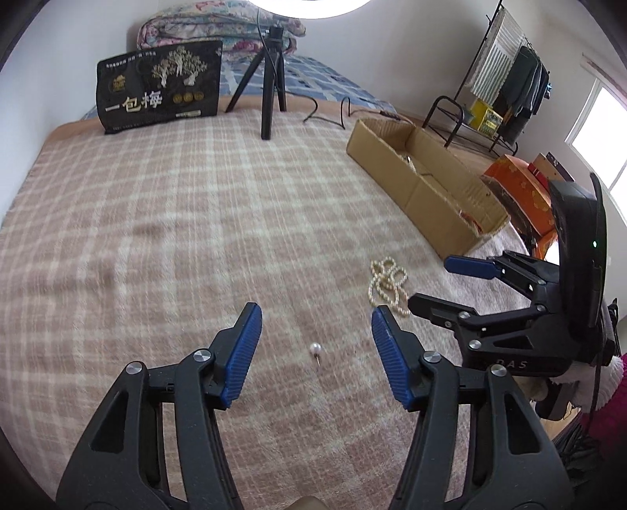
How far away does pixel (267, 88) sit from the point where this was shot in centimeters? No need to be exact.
Roughly 32 cm from the viewpoint.
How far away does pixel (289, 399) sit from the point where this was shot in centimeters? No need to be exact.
Roughly 15 cm from the viewpoint.
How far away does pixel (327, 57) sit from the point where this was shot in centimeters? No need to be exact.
Roughly 130 cm from the viewpoint.
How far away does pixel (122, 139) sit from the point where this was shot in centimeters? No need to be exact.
Roughly 28 cm from the viewpoint.
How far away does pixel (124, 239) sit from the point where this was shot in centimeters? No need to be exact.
Roughly 18 cm from the viewpoint.
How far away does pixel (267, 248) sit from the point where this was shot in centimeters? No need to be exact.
Roughly 22 cm from the viewpoint.
